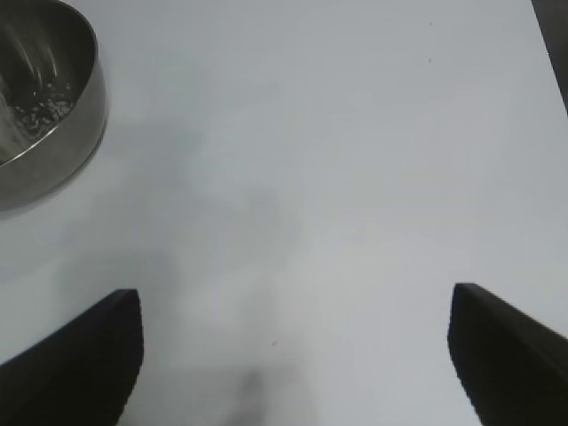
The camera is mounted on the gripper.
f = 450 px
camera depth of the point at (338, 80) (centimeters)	44.2
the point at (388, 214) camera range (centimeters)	36.5
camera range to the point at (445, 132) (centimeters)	40.7
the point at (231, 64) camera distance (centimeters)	45.4
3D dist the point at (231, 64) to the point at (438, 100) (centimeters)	20.3
